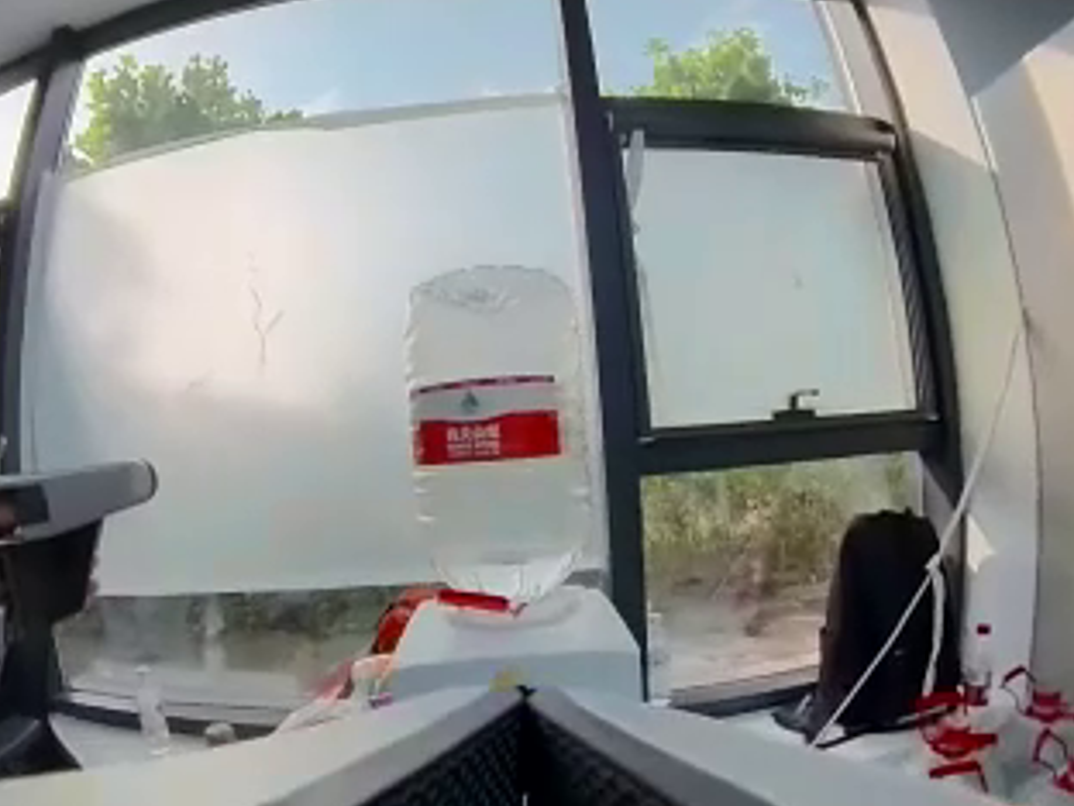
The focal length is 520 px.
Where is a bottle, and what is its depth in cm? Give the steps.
Position in the image: (493, 335)
Edge pixels: (488, 266), (509, 607)
Size in pixels = √((509 - 488)² + (607 - 266)²) = 342 px
Actual size ≈ 42.5 cm
Distance = focal length · actual size / size in pixels = 520 · 42.5 / 342 = 64.6 cm
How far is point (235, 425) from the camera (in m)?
1.189
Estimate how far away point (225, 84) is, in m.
1.207
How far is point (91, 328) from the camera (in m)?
1.183
